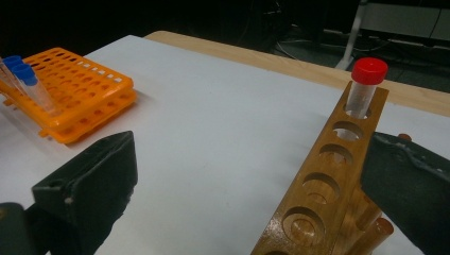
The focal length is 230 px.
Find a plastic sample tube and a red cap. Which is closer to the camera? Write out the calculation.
Plastic sample tube: pixel (22, 70), depth ~ 23.7 cm
Red cap: pixel (369, 71), depth ~ 15.9 cm
Depths: 15.9 < 23.7
Closer to the camera: red cap
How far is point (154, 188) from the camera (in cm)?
25.3
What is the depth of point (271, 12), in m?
1.66
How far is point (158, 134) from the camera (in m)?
0.32
